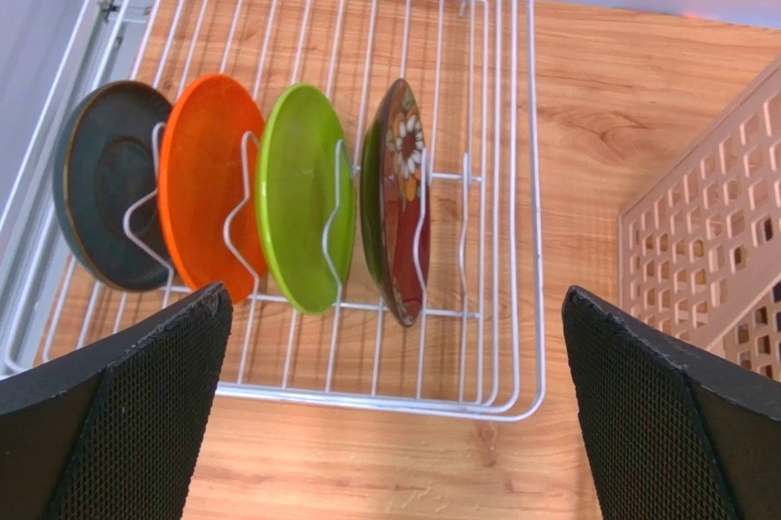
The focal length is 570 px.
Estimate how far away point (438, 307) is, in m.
0.435
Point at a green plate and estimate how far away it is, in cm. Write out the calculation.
Position in the image: (298, 171)
Opposite edges: (291, 86), (318, 312)
Span in pixels = sqrt((318 - 291)^2 + (312 - 86)^2) = 228 px
Physical span ≈ 14.3 cm
Distance from the camera = focal length * physical span / span in pixels = 570 * 14.3 / 228 = 35.8 cm
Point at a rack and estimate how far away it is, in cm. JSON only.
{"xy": [262, 24], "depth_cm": 52.9}
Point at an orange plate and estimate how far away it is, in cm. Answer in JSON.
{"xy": [216, 112], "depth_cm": 35.8}
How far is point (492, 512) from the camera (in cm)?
38.2
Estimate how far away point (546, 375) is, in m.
0.421
